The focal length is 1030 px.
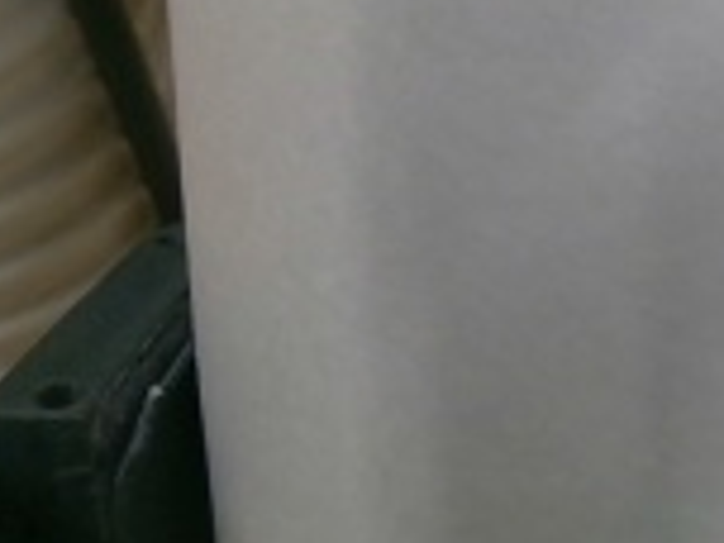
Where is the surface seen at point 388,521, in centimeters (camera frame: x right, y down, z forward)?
(0.2, 1.5, 6.2)

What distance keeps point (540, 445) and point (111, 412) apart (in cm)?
3.1

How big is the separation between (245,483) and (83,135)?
0.09 metres

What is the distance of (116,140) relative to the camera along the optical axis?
155mm

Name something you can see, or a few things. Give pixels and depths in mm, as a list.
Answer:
- single cup [712,211]: 48 mm

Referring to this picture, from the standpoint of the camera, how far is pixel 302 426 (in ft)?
0.21

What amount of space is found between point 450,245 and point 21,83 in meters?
0.10

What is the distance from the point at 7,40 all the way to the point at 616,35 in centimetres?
10.3

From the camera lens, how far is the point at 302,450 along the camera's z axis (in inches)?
2.54

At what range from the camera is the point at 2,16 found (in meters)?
0.13

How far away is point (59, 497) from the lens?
7.2 cm

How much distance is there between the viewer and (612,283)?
5.1 centimetres

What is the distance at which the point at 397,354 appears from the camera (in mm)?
57

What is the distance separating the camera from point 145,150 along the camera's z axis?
0.506 feet

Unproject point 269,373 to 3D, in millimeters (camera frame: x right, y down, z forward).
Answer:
(-5, 6, 64)
